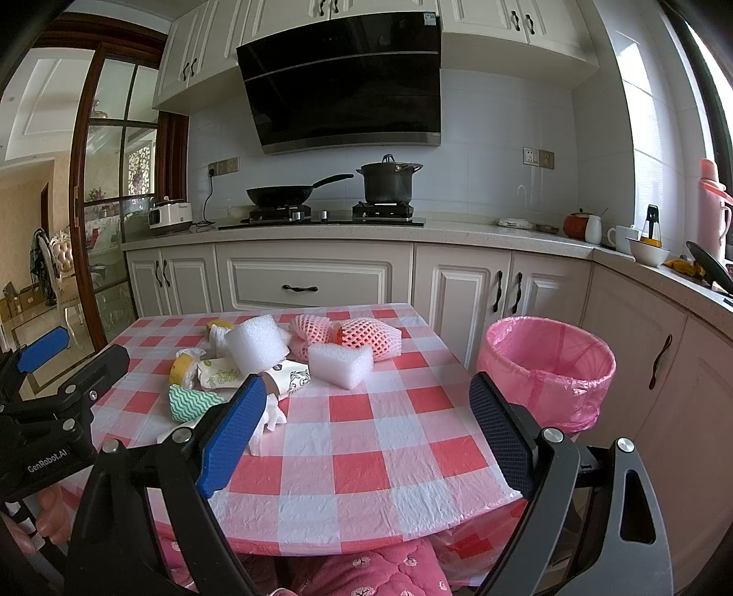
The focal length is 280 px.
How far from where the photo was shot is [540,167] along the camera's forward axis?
42.93 inches

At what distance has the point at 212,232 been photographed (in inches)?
36.24

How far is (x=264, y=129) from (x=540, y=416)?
1.532 metres

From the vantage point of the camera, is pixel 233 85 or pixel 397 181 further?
pixel 233 85

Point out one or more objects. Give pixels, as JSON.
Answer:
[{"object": "bin", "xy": [550, 367]}]

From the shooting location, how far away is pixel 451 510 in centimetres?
21.4

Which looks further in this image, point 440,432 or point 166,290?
point 166,290

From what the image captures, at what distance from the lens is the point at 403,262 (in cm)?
83.4

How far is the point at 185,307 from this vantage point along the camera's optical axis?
111.0 cm

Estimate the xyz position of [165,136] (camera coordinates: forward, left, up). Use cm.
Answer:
(127.8, 137.7, 112.0)

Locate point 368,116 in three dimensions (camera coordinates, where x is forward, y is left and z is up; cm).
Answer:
(106.4, 0.3, 83.0)

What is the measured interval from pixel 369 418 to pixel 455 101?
1.413 m

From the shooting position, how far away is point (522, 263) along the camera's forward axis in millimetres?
751

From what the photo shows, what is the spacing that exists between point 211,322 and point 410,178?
854 mm

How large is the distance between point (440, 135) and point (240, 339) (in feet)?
3.902

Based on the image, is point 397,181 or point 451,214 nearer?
point 397,181

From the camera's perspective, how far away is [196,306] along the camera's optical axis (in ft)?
3.573

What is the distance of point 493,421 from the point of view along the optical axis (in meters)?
0.089
